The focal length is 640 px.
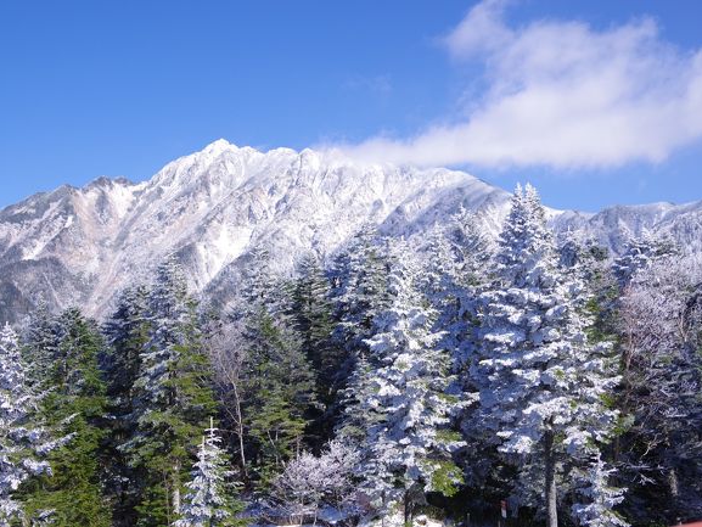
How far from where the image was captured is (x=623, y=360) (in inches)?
1300

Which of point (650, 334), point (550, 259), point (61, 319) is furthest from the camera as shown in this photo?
point (61, 319)

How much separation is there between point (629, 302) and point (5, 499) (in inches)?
1250

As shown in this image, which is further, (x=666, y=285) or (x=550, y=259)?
(x=666, y=285)

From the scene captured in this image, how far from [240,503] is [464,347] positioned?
14600 mm

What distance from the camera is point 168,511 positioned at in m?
32.7

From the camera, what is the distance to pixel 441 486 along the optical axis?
25907mm

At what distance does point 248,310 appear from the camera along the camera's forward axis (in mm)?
47462

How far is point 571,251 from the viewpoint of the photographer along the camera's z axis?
5435cm

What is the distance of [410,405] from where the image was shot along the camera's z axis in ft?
87.6

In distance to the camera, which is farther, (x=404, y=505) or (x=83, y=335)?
(x=83, y=335)

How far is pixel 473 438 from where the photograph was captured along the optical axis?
33785mm

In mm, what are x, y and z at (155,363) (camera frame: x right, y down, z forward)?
(-10981, 5596, 35489)

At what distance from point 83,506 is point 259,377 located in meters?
12.4

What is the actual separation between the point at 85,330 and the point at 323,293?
18052 mm

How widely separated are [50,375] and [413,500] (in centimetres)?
2559

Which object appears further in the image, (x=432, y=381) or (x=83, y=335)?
(x=83, y=335)

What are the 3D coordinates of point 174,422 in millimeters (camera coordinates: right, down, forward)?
(-9416, 8508, 33813)

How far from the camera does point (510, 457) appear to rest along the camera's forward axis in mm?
31163

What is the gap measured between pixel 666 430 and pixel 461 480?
10.8 meters

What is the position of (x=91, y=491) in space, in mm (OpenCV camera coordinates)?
(-13904, 12210, 33875)

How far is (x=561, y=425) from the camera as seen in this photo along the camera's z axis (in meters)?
26.4

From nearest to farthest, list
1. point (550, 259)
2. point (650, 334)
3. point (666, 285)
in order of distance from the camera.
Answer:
point (550, 259) → point (650, 334) → point (666, 285)
